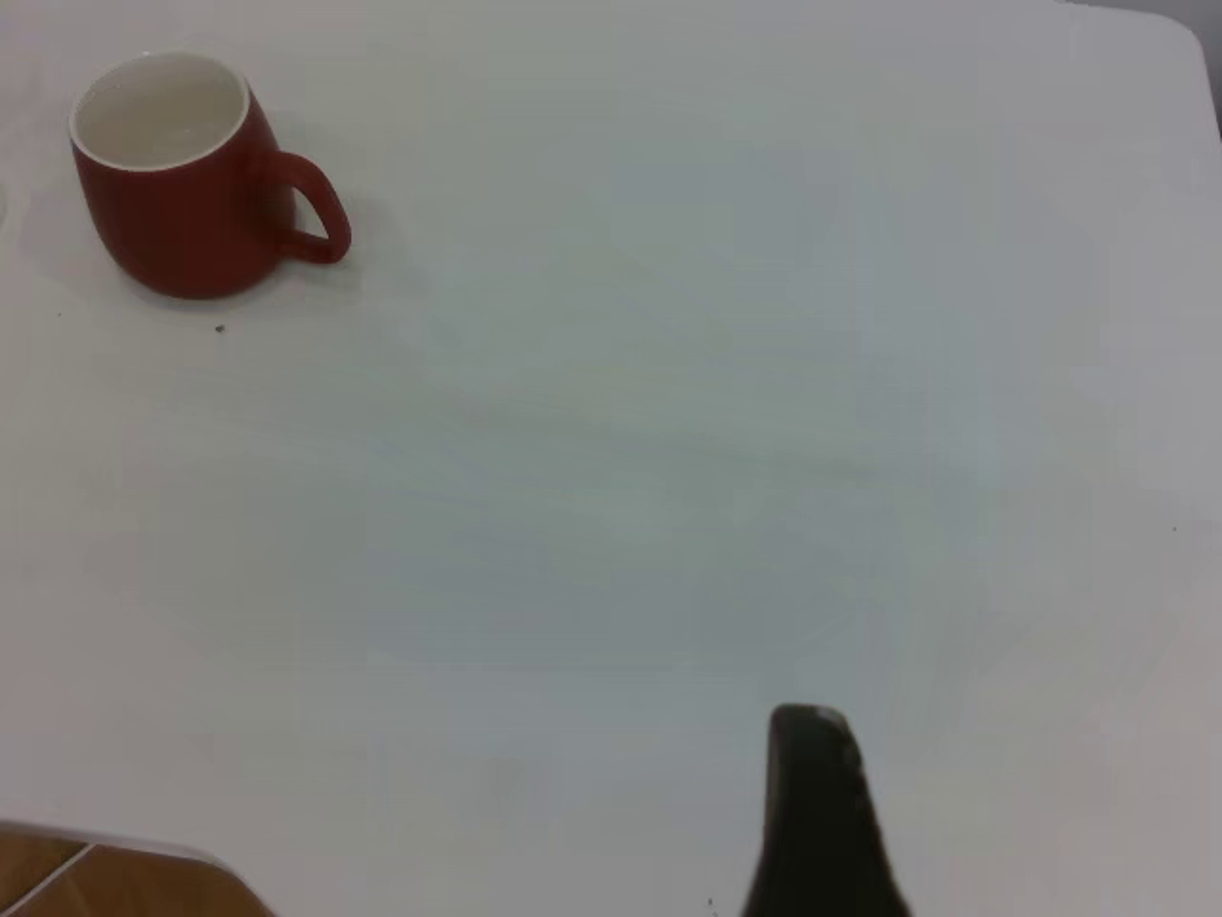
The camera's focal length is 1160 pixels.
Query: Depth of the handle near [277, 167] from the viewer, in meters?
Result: 0.538 m
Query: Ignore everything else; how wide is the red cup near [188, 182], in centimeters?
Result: 8.8 cm
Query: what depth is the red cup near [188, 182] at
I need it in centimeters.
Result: 51.3 cm
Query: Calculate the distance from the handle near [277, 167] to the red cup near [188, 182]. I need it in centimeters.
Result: 4.3 cm
